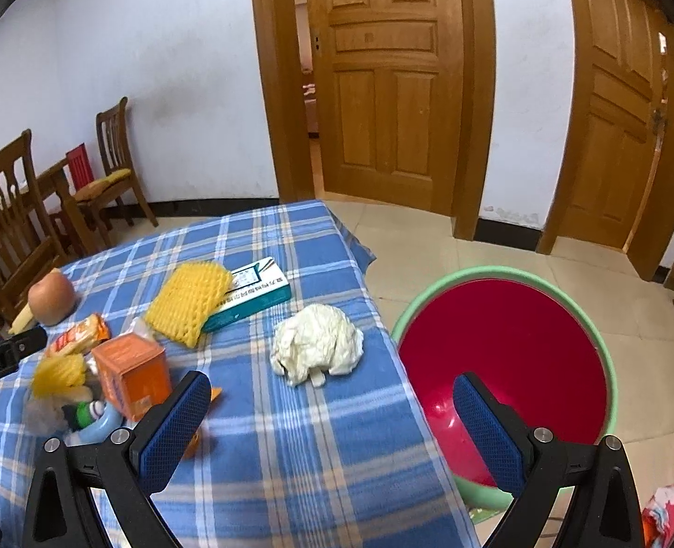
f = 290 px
- Estimate, in the real 3D scene, the distance from the point at (539, 171) to the point at (486, 209).
- Approx. 32.1 cm.
- Which is the more faraway one, the point at (539, 171) or the point at (125, 133)?
- The point at (125, 133).
- Please tell me the depth of the point at (295, 142) as seen from the camera.
- Approx. 130.5 cm.
- depth of the point at (486, 209)
- Approx. 116.5 cm.
- The point at (125, 133) from the point at (436, 262), distance?
- Approx. 186.5 cm.
- What's the z-distance of the point at (436, 262) from the camera?
- Approx. 117.8 cm.
